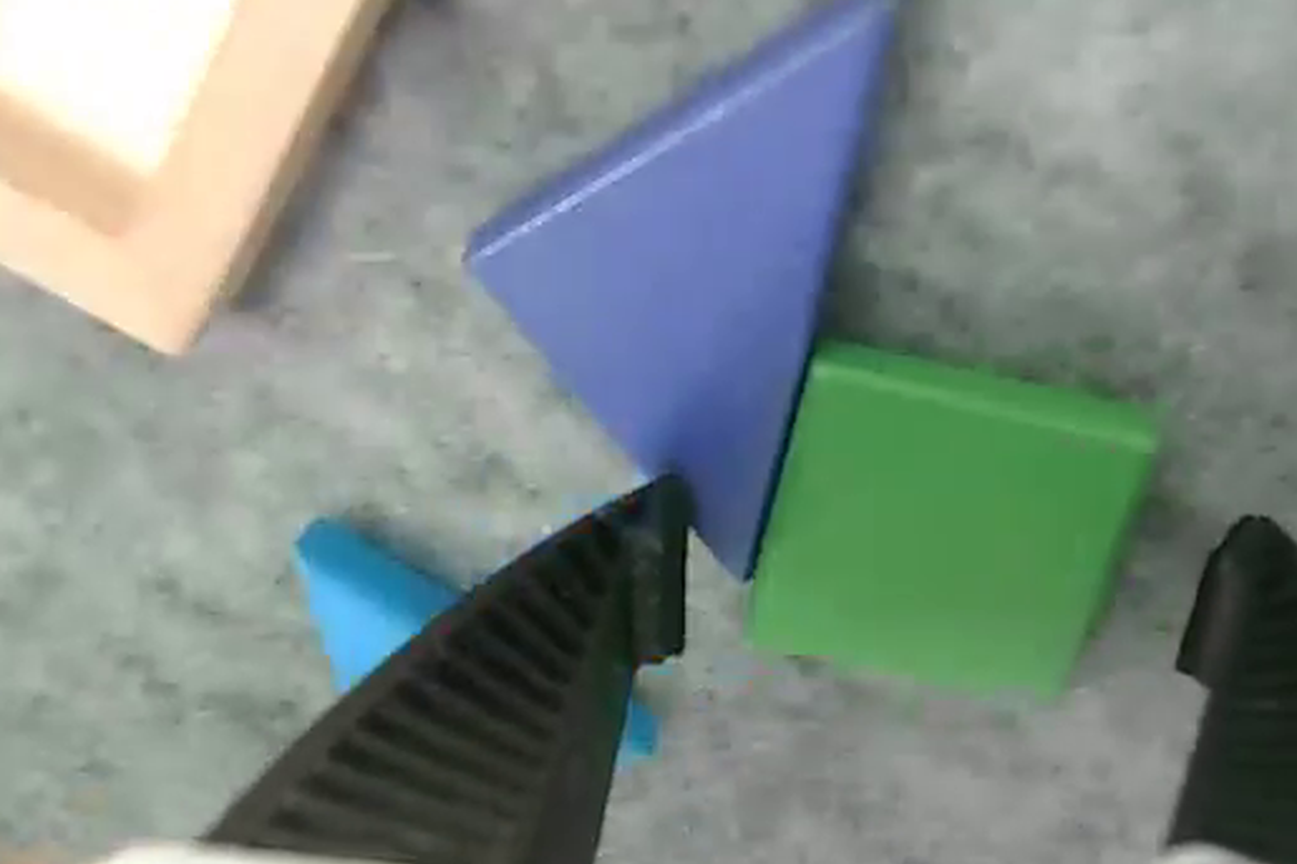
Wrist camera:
Prompt: Guess how far the green square seen at (955, 517) is from the lens. (Unit: centimeters) Return JSON.
Response: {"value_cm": 11.1}

Prompt: Tell me the distance from the viewpoint to the purple triangle seen at (691, 268). (Unit: centimeters) Return JSON.
Response: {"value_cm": 10.3}

Prompt: Width across the green square seen at (955, 517), please. (Unit: centimeters) Return JSON.
Response: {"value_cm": 3.4}

